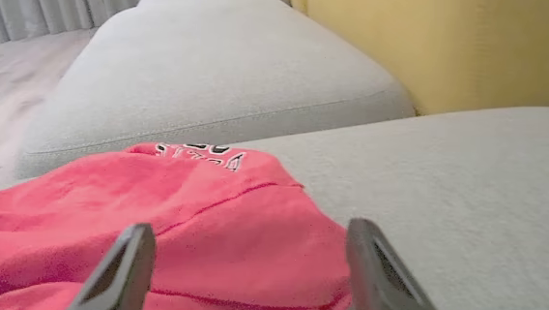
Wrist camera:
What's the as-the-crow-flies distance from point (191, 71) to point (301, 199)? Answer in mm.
540 mm.
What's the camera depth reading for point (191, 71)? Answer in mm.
722 mm.
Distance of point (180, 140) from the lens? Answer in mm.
615 mm.
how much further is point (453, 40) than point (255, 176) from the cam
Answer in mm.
378 mm.
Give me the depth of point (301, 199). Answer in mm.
220 mm.
